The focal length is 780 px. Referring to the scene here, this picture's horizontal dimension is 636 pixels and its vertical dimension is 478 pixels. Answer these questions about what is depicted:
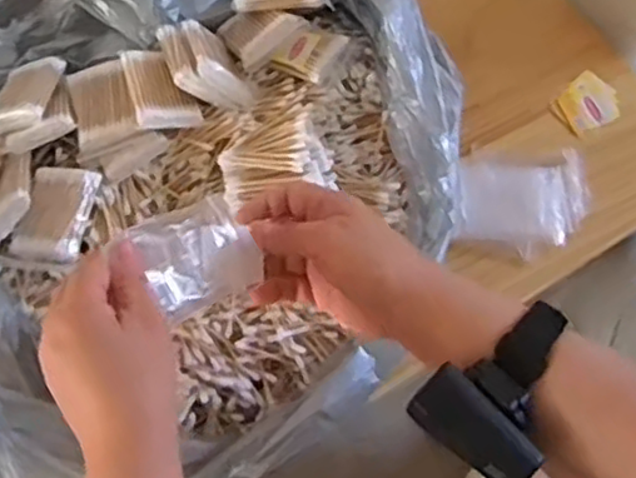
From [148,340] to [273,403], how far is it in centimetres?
19.1

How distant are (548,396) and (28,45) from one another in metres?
0.53

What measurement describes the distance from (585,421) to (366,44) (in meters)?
0.38

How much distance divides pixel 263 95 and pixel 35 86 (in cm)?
19.4

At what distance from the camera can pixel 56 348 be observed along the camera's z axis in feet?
1.46

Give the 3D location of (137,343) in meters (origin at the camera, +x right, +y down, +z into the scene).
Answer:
(-0.098, 0.054, 0.446)

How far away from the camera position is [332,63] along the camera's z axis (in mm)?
670

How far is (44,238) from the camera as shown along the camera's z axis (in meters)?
0.65

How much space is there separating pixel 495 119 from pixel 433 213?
19.3 cm

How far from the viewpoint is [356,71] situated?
26.74 inches

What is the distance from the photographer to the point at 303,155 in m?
0.61

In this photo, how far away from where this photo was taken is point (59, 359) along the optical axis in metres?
0.45

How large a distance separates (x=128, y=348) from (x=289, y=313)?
18.7 centimetres

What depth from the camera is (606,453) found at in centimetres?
42.7

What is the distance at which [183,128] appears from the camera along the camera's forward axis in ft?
2.15

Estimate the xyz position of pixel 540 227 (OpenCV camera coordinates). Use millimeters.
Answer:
(196, -12, 687)

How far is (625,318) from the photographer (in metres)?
0.70

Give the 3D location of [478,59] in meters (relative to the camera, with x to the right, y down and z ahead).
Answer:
(0.172, -0.192, 0.810)
